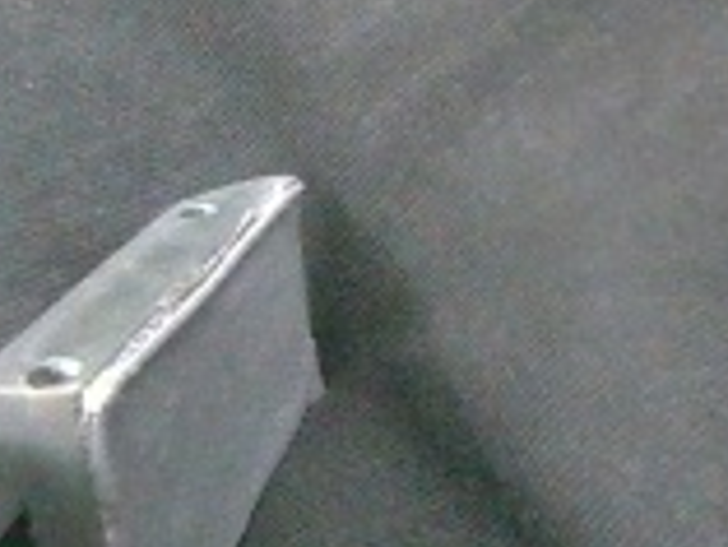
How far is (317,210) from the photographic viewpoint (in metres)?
0.129

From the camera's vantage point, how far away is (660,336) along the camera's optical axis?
103 millimetres

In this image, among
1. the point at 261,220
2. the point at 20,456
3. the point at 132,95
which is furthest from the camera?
the point at 132,95

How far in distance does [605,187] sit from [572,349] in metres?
0.023

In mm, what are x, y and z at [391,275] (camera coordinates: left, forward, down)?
(-4, 120, 0)

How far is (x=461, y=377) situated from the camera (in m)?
0.108

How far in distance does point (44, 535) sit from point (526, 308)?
0.052 metres

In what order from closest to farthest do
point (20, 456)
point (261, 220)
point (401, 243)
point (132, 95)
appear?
point (20, 456) → point (261, 220) → point (401, 243) → point (132, 95)

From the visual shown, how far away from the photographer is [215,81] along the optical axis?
0.144 meters

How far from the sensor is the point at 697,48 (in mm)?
125

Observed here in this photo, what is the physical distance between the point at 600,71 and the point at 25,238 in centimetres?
7.4

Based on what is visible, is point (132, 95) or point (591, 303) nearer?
point (591, 303)

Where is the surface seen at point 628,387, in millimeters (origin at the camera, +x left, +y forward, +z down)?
(-26, 99, 12)

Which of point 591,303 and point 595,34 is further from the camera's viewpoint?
point 595,34

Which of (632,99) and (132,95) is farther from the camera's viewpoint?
(132,95)

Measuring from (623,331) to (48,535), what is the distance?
5.6 centimetres

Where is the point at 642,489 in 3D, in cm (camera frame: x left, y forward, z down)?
(-2.6, 9.4, 2.0)

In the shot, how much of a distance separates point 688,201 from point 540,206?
0.017 m

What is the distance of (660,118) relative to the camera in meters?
0.120

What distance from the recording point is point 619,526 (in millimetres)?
93

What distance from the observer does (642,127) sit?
0.393 feet

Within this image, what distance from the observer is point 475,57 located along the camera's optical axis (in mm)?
130

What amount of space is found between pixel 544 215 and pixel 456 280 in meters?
0.013
